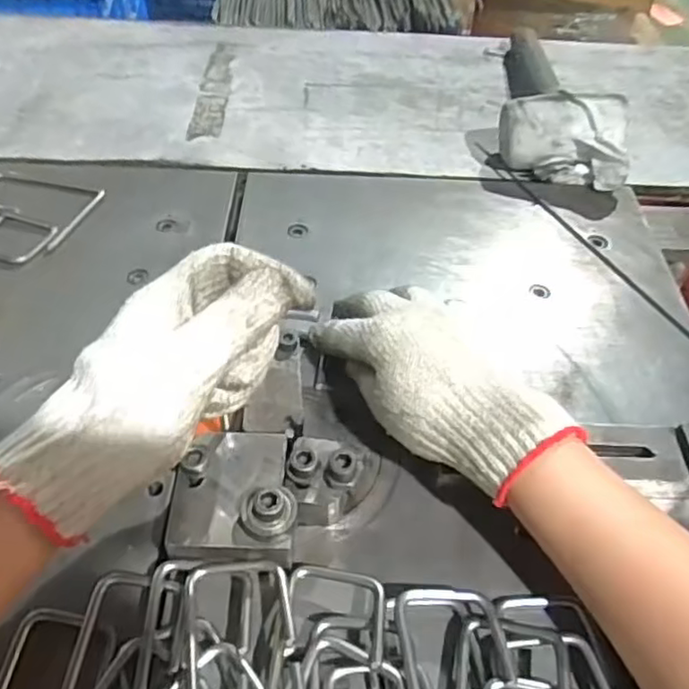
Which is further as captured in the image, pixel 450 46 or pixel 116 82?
pixel 450 46

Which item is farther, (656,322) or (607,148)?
(607,148)

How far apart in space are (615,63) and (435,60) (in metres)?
0.232

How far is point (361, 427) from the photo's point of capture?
0.422m

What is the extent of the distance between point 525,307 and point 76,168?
41.4cm

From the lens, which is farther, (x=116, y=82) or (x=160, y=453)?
(x=116, y=82)

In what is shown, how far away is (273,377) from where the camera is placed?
0.417 metres

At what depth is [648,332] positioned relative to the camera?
0.486 meters

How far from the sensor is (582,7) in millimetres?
2331

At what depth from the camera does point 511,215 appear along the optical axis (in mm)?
583

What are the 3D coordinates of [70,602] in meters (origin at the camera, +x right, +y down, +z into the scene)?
(-0.140, 0.132, 0.334)

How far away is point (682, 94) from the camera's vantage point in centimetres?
77.8

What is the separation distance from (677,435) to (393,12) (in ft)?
4.744

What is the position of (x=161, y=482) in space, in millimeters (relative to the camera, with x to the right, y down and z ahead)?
(-109, 82, 390)

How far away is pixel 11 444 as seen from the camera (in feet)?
0.911

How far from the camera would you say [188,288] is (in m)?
0.299

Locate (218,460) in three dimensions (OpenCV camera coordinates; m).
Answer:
(-0.071, 0.066, 0.369)

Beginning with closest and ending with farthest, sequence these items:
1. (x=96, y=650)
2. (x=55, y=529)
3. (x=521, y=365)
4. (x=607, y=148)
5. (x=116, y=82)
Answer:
(x=55, y=529) → (x=96, y=650) → (x=521, y=365) → (x=607, y=148) → (x=116, y=82)

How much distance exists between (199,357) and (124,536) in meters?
0.139

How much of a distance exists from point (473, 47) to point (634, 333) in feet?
1.620

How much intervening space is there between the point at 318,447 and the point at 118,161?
1.255 feet

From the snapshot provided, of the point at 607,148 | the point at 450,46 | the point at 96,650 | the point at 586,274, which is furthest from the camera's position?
the point at 450,46

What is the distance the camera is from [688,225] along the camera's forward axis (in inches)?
23.99
